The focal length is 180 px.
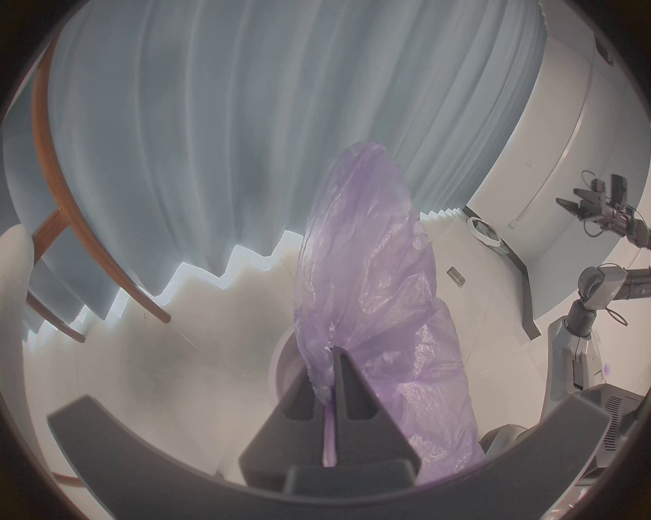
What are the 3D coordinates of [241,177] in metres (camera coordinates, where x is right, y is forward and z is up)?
(-0.188, 0.349, 0.185)

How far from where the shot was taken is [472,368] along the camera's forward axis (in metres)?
0.491

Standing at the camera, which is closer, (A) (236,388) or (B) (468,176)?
(A) (236,388)

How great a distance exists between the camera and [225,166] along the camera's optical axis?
1.076 feet

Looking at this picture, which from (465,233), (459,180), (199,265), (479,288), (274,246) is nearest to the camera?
(199,265)

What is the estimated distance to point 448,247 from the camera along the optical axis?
1004 millimetres

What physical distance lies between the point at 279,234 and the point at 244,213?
15.6 centimetres

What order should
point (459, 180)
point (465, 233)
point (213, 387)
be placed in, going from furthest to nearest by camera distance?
point (465, 233), point (459, 180), point (213, 387)

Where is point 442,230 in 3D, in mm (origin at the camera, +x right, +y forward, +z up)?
(859, 1134, 217)

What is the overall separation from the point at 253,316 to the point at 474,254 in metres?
1.478

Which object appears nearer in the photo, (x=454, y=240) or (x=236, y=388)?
(x=236, y=388)

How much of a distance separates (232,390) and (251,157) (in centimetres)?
50.8

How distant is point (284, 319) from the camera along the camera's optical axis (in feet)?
1.562

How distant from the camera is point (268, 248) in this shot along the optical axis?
1.720ft

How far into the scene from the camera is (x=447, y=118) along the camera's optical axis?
518 mm

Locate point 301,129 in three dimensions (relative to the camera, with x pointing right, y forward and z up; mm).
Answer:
(-59, 371, 324)

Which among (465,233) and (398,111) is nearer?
(398,111)

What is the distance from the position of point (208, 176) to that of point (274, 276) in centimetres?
35.7

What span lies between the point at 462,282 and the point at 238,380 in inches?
42.85

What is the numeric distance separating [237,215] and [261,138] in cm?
21.0

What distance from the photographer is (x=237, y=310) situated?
445 mm

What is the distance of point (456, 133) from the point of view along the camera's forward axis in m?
0.611

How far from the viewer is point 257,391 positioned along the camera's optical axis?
0.326 m
